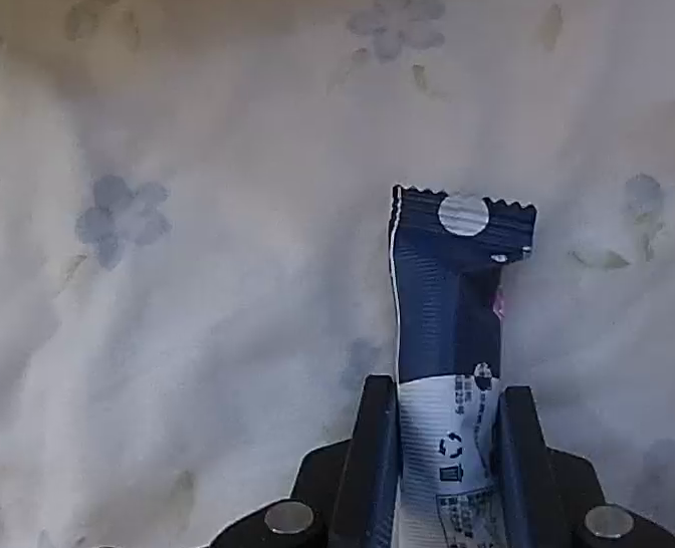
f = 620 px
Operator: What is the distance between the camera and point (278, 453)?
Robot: 0.124 m
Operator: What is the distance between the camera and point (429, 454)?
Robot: 0.105 m
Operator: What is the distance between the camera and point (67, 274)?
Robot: 0.133 m
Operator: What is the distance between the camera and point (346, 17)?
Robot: 0.136 m
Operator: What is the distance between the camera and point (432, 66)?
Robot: 0.133 m
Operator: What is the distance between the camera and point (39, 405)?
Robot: 0.129 m
